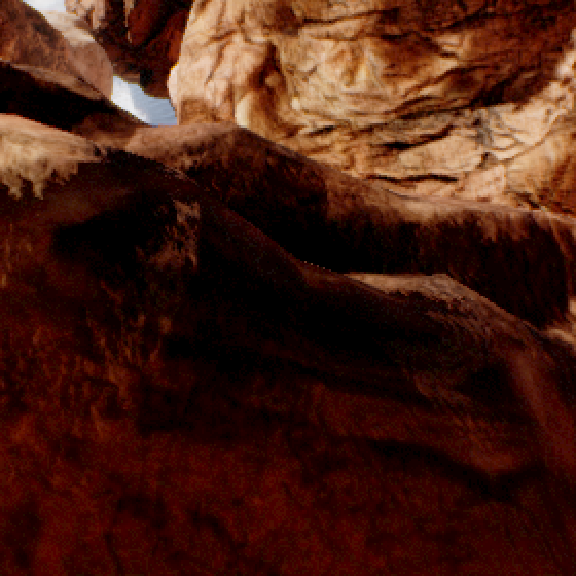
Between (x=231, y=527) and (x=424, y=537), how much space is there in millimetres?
935

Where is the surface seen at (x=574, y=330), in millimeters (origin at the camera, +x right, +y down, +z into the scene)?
(2845, 458, 6951)

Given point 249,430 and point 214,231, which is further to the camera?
point 214,231

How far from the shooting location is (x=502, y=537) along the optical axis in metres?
3.36

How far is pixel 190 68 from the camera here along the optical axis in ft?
98.4

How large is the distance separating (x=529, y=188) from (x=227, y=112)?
1239 centimetres

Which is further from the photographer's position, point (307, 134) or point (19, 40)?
point (19, 40)

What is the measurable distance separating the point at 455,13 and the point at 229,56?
9012 mm

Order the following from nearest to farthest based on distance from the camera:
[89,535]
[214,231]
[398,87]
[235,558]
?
[89,535]
[235,558]
[214,231]
[398,87]

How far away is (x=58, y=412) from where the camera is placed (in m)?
2.46

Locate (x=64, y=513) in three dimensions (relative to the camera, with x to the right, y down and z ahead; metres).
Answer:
(-0.86, 0.86, 2.38)

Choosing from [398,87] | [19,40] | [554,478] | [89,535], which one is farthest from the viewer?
[19,40]

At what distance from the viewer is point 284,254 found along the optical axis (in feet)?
12.4

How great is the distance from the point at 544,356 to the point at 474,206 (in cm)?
340

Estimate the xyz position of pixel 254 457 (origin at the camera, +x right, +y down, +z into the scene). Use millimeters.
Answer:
(-154, 716, 2704)

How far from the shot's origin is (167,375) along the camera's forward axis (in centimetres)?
259

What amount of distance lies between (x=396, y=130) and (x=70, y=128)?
2135cm

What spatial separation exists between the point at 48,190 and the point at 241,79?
2664 centimetres

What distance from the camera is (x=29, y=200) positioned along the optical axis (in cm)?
275

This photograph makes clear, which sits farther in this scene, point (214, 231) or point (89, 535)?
point (214, 231)

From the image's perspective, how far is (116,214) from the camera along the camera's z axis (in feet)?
9.23

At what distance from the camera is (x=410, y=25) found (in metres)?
26.6

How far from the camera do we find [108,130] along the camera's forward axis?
6.74 m
